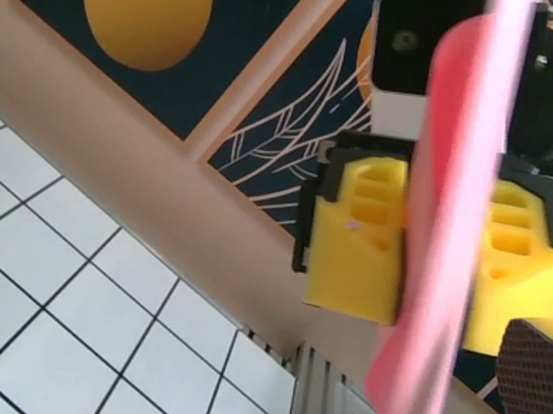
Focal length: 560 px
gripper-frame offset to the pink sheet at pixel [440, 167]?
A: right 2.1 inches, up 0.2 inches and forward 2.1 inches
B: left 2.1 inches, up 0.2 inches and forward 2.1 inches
A
